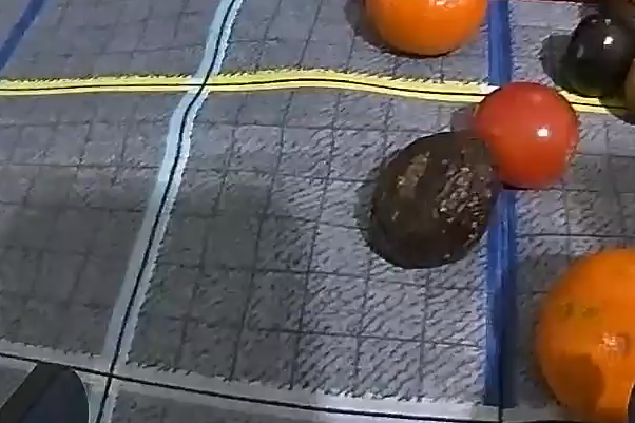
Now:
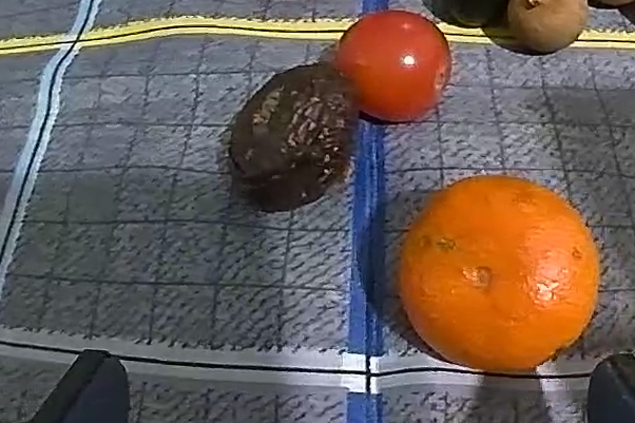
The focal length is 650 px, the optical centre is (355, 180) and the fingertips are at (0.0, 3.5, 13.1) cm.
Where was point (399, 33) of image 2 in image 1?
[533, 105]
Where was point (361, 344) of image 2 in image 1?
[494, 396]
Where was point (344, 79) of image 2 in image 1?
[486, 149]
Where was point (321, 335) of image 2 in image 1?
[458, 388]
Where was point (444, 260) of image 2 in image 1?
[587, 326]
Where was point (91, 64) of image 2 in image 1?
[222, 110]
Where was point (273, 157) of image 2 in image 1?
[422, 221]
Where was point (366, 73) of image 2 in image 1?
[502, 142]
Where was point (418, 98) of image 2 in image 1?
[550, 168]
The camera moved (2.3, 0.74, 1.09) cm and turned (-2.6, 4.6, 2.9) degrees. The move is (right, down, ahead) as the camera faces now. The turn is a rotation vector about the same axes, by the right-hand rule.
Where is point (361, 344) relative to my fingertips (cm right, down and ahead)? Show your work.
Same point in image 1: (494, 396)
Lens distortion: too large to triangulate
Depth by eye ~ 14.4 cm
Right of the camera = (x - centre x) * depth / focal length = (361 - 355) * 14.4 / 650 = 0.1 cm
Down from the camera = (y - centre y) * depth / focal length = (344 - 180) * 14.4 / 650 = 3.6 cm
Offset = (right, down, depth) - fingertips = (0.1, 3.6, 14.4) - (0.0, 3.5, 13.1) = (0.1, 0.1, 1.3) cm
Would the fingertips close on that exact spot? maybe
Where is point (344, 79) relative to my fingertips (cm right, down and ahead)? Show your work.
Same point in image 1: (486, 149)
Lens distortion: small
Corrected for the turn = (486, 149) rotated by (2.6, -4.6, -2.9) degrees = (430, 115)
Parallax in x = 430 - 344 = 86 px
Pixels from centre = 430 - 355 = 75 px
Depth = (focal length * move right - pixels from centre * move ahead) / parallax = (650 * 2.3 - 75 * 1.09) / 86 = (1495 - 81.75) / 86 = 1413.25 / 86 = 16.4 cm
Right of the camera = (x - centre x) * depth / focal length = (344 - 355) * 16.4 / 650 = -0.3 cm
Down from the camera = (y - centre y) * depth / focal length = (79 - 180) * 16.4 / 650 = -2.5 cm
Offset = (right, down, depth) - fingertips = (-0.3, -2.5, 16.4) - (0.0, 3.5, 13.1) = (-0.3, -6.0, 3.3) cm
Would the fingertips close on that exact spot? no
